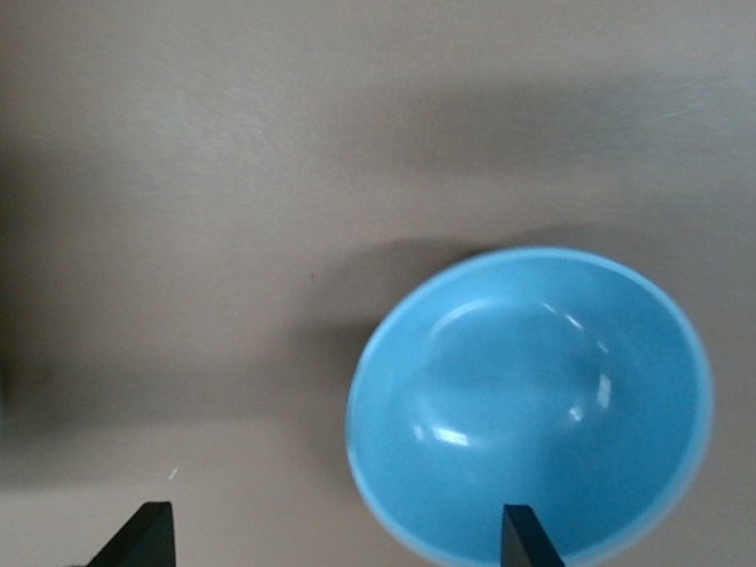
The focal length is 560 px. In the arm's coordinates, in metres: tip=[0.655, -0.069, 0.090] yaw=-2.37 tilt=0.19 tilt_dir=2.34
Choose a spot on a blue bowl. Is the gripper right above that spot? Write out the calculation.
Blue bowl: at (531, 409)
Going straight down, the gripper lands at: (345, 444)
Offset right in the picture: about 0.083 m
Offset up in the picture: about -0.002 m
Picture right, in the arm's axes = (cos(yaw), sin(yaw)) = (cos(-2.37), sin(-2.37)) = (-0.717, -0.697)
Picture up, in the arm's axes = (-sin(yaw), cos(yaw)) = (0.697, -0.717)
Move = offset right * picture right + offset up * picture up = 0.083 * (-0.717, -0.697) + (-0.002) * (0.697, -0.717) = (-0.061, -0.056) m
Goal = tip + move = (0.655, -0.069) + (-0.061, -0.056) = (0.594, -0.125) m
Length of the move = sqrt((-0.061)^2 + (-0.056)^2) = 0.083 m
Lined up (within 0.02 m)? 0.083 >= 0.02, so no
